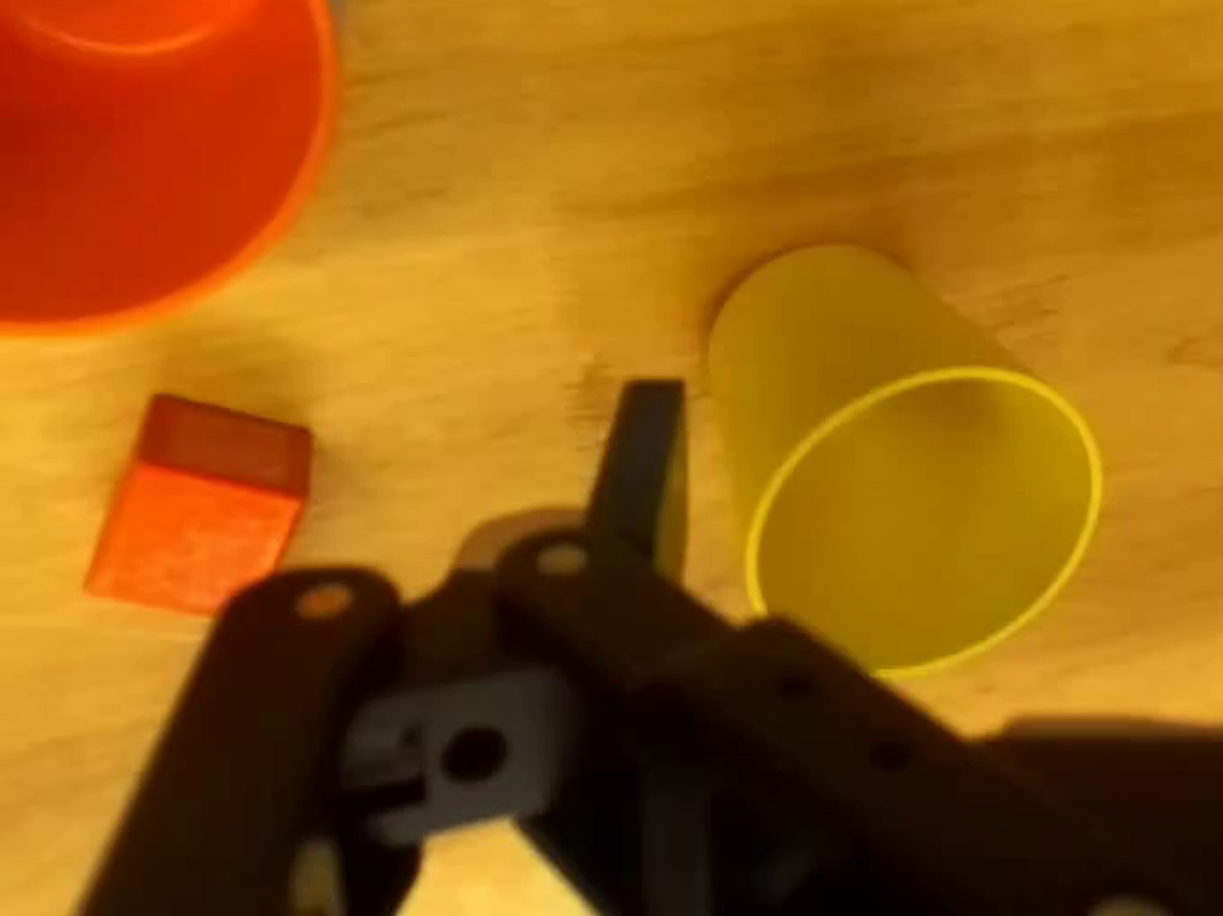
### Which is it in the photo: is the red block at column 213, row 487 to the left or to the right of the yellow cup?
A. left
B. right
A. left

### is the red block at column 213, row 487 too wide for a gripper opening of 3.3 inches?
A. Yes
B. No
B. No

